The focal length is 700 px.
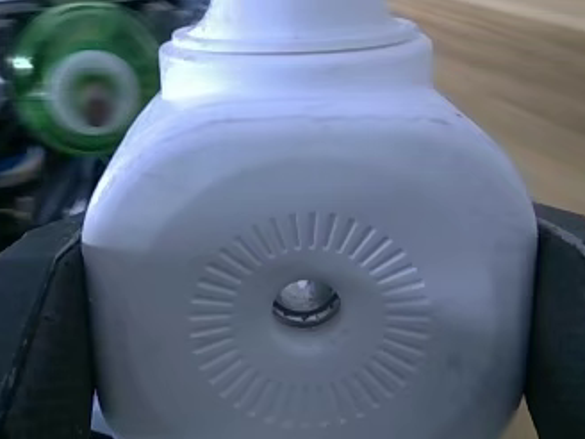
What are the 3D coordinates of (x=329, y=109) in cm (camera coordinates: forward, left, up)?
(8.0, -0.4, 1.3)

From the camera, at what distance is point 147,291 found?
0.084m

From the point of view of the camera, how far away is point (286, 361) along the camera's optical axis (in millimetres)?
89

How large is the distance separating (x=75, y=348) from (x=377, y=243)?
1.48 inches

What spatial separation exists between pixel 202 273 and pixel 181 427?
0.070 ft

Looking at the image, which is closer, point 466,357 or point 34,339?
point 34,339

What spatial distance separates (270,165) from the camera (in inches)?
3.12

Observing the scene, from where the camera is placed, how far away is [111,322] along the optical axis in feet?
0.281

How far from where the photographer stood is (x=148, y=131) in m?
0.082

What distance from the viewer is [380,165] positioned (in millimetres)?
80

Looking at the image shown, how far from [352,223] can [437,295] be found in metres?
0.014

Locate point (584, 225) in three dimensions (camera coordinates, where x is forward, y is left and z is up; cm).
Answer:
(8.7, -3.5, -0.1)

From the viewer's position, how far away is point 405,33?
0.278 ft

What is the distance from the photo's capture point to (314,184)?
8.0 cm

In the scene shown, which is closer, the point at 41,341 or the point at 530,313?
the point at 41,341

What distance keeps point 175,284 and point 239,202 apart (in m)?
0.013

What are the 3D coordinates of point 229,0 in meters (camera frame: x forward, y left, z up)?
(0.083, 0.008, 0.026)

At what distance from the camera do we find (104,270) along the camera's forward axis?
0.083m
